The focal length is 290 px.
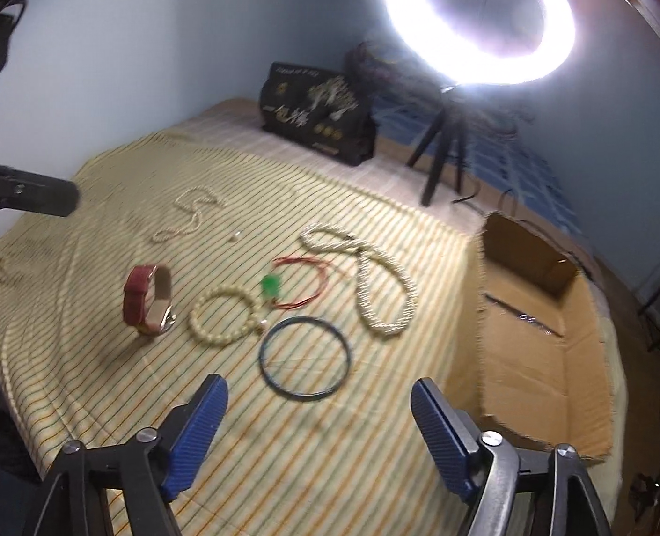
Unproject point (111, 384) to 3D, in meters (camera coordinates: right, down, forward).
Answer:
(-0.173, 0.087, 0.166)

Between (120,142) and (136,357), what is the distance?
19.11 inches

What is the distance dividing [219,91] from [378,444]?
30.60 inches

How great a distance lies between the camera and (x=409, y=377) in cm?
21.4

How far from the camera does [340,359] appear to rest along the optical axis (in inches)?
8.54

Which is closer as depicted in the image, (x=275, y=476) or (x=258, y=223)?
(x=275, y=476)

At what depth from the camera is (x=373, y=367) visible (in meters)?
0.22

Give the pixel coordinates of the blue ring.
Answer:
(304, 357)

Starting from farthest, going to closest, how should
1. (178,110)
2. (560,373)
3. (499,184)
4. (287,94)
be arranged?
(499,184)
(178,110)
(287,94)
(560,373)

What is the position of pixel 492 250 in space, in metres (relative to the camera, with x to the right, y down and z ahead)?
(0.209, -0.028, 0.330)

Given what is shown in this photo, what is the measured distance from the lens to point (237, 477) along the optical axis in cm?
14.3

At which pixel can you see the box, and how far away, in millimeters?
[544, 348], 249 millimeters

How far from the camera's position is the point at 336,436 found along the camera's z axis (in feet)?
0.57

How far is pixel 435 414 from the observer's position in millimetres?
82

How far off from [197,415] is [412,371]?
0.18 metres

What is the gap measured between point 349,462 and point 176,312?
18.6cm

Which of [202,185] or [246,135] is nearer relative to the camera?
[202,185]

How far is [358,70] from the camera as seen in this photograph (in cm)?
99.6

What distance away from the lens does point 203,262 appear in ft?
0.87
